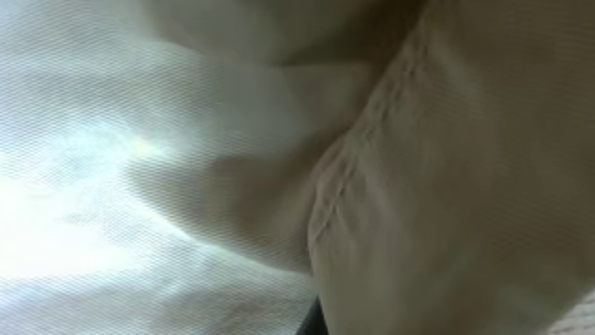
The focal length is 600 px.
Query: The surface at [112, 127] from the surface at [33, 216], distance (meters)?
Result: 0.032 m
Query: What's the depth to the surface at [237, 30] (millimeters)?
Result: 83 mm
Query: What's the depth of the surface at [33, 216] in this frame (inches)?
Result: 4.7 in
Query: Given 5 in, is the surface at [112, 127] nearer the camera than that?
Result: yes
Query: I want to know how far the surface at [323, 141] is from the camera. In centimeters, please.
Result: 9.5 cm
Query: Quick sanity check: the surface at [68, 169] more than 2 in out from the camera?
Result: yes
